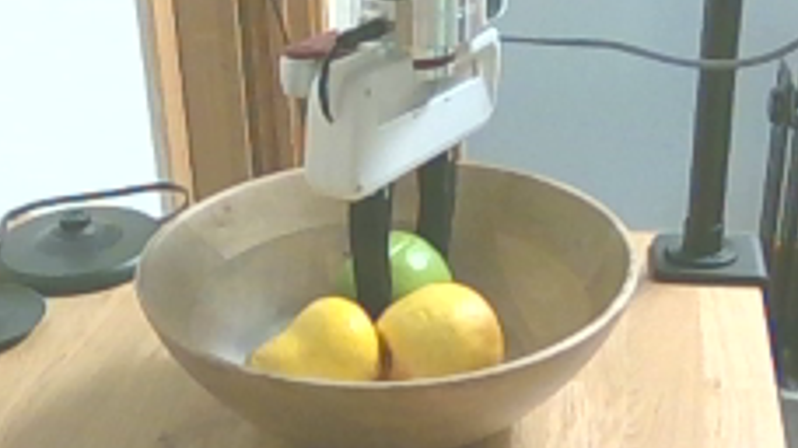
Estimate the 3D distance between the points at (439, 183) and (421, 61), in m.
0.11
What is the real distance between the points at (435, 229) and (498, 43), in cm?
12.9
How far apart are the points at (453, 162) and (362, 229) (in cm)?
10.1
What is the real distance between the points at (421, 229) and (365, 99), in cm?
17.3
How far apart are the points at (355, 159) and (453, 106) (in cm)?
12.6
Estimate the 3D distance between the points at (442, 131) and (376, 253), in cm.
9.2
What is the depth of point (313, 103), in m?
0.80
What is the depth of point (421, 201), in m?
0.94
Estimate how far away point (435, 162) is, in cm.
92.6
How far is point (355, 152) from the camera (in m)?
0.80
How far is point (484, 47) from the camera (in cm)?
91.7
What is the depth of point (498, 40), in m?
0.92
